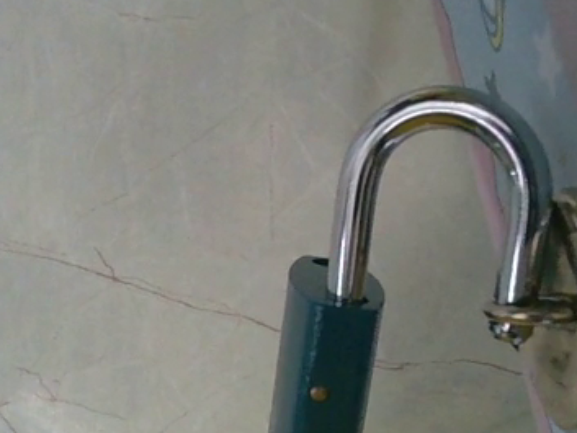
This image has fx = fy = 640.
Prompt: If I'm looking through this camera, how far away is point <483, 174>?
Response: Maybe 11.6 cm.

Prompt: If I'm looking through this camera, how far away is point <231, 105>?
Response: Maybe 12.8 cm.

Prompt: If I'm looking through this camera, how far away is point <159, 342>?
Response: Maybe 12.9 cm.

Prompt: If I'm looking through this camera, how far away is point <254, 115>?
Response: Maybe 12.7 cm.

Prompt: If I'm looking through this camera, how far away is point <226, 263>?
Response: Maybe 12.6 cm.

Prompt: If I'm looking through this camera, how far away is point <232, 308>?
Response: Maybe 12.5 cm.

